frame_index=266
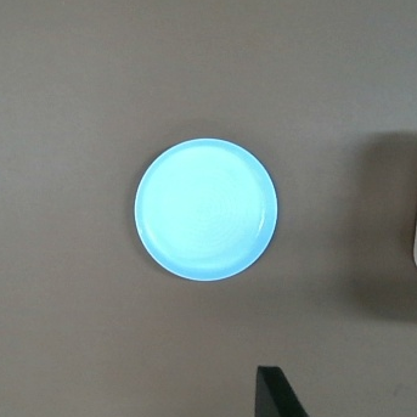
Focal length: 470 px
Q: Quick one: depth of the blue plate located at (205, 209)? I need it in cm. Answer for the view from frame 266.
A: around 62.9 centimeters
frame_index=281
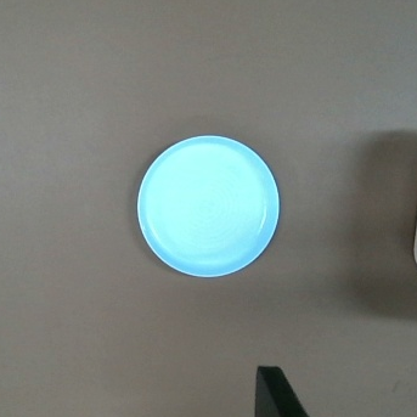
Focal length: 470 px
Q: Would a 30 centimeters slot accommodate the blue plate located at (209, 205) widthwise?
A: yes
